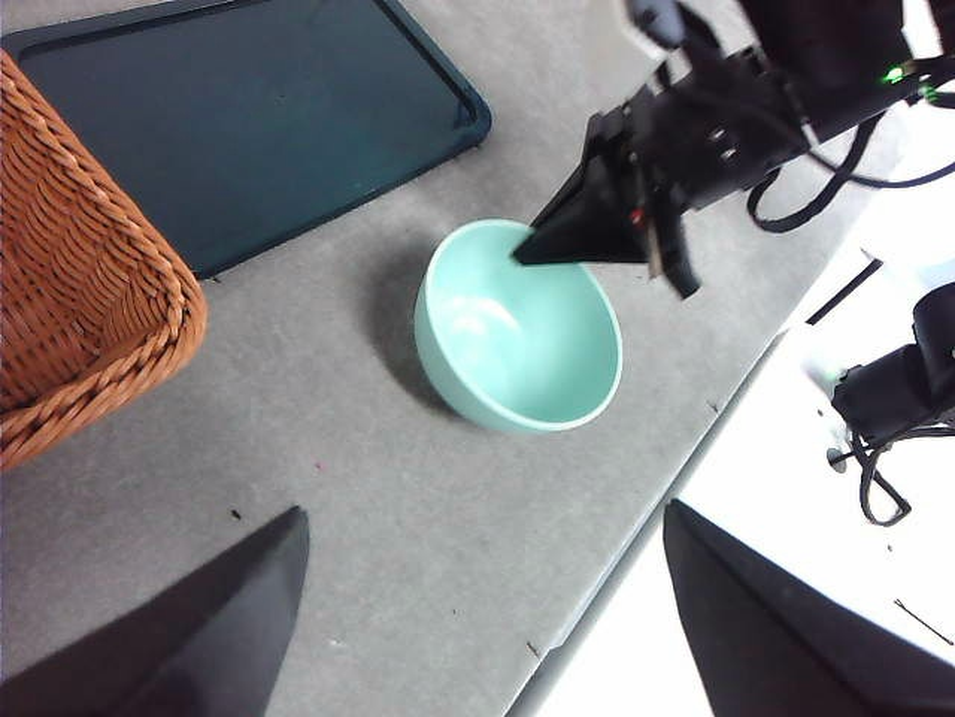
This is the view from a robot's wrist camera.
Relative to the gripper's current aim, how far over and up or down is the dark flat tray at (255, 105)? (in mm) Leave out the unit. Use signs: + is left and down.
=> (+139, -71)
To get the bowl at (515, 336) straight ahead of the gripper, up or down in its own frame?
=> down
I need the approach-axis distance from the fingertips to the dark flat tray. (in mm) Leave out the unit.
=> 327
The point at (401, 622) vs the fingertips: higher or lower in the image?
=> lower
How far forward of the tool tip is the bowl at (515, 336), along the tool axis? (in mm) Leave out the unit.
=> 289
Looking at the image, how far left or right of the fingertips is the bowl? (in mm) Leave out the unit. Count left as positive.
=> -15
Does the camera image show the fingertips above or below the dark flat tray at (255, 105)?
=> below
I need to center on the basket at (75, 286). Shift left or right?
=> left
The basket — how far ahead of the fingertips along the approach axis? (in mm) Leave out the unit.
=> 184
